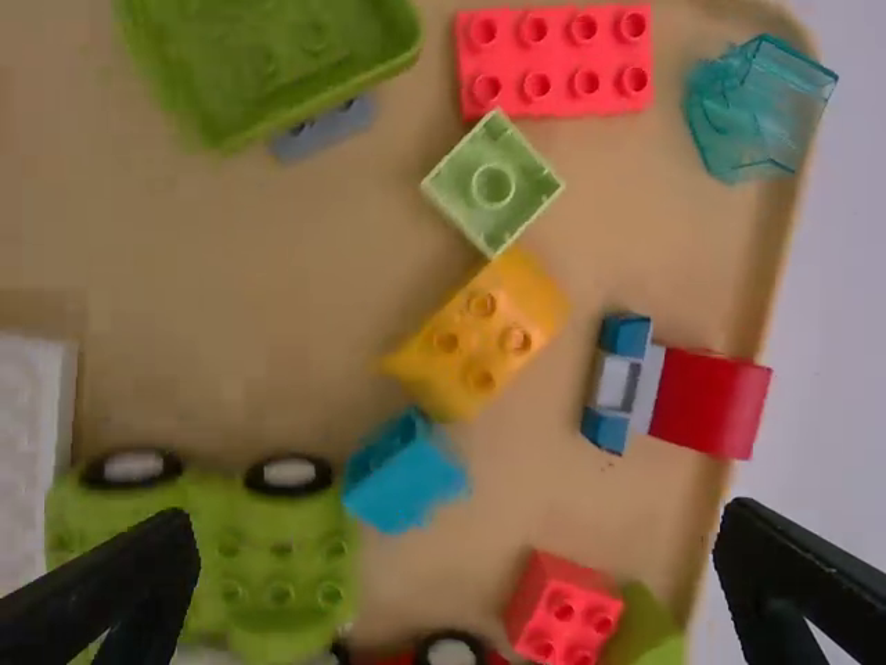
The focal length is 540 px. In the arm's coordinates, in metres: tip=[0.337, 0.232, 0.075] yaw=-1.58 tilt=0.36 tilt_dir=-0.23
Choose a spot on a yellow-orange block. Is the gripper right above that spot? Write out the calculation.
Yellow-orange block: pixel (478, 337)
Spot straight below the gripper: (435, 414)
Offset right in the image ≈ 0.014 m
Offset up in the image ≈ 0.026 m
Image right, in the arm's axes = (cos(yaw), sin(yaw)) = (cos(-1.58), sin(-1.58)) = (-0.009, -1.000)
Image up, in the arm's axes = (-sin(yaw), cos(yaw)) = (1.000, -0.009)
Move = offset right · image right + offset up · image up = 0.014 · (-0.009, -1.000) + 0.026 · (1.000, -0.009) = (0.026, -0.014) m
Goal = tip + move = (0.337, 0.232) + (0.026, -0.014) = (0.363, 0.218) m
Distance to move = √(0.026² + (-0.014)²) = 0.030 m
Lined up (within 0.02 m)? 0.030 ≥ 0.02, so no
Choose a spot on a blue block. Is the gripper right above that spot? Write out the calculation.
Blue block: pixel (402, 475)
Spot straight below the gripper: (435, 414)
Offset right in the image ≈ -0.011 m
Offset up in the image ≈ -0.017 m
Image right, in the arm's axes = (cos(yaw), sin(yaw)) = (cos(-1.58), sin(-1.58)) = (-0.009, -1.000)
Image up, in the arm's axes = (-sin(yaw), cos(yaw)) = (1.000, -0.009)
Move = offset right · image right + offset up · image up = -0.011 · (-0.009, -1.000) + (-0.017) · (1.000, -0.009) = (-0.017, 0.011) m
Goal = tip + move = (0.337, 0.232) + (-0.017, 0.011) = (0.320, 0.243) m
Distance to move = √((-0.017)² + 0.011²) = 0.02025 m
Lined up (within 0.02 m)? 0.02025 ≥ 0.02, so no
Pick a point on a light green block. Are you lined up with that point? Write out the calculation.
Light green block: pixel (494, 183)
Spot straight below the gripper: (435, 414)
Offset right in the image ≈ 0.018 m
Offset up in the image ≈ 0.073 m
Image right, in the arm's axes = (cos(yaw), sin(yaw)) = (cos(-1.58), sin(-1.58)) = (-0.009, -1.000)
Image up, in the arm's axes = (-sin(yaw), cos(yaw)) = (1.000, -0.009)
Move = offset right · image right + offset up · image up = 0.018 · (-0.009, -1.000) + 0.073 · (1.000, -0.009) = (0.073, -0.019) m
Goal = tip + move = (0.337, 0.232) + (0.073, -0.019) = (0.410, 0.213) m
Distance to move = √(0.073² + (-0.019)²) = 0.075 m
Lined up (within 0.02 m)? 0.075 ≥ 0.02, so no
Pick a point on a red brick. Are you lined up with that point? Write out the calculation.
Red brick: pixel (555, 58)
Spot straight below the gripper: (435, 414)
Offset right in the image ≈ 0.039 m
Offset up in the image ≈ 0.114 m
Image right, in the arm's axes = (cos(yaw), sin(yaw)) = (cos(-1.58), sin(-1.58)) = (-0.009, -1.000)
Image up, in the arm's axes = (-sin(yaw), cos(yaw)) = (1.000, -0.009)
Move = offset right · image right + offset up · image up = 0.039 · (-0.009, -1.000) + 0.114 · (1.000, -0.009) = (0.114, -0.040) m
Goal = tip + move = (0.337, 0.232) + (0.114, -0.040) = (0.451, 0.192) m
Distance to move = √(0.114² + (-0.040)²) = 0.121 m
Lined up (within 0.02 m)? 0.121 ≥ 0.02, so no
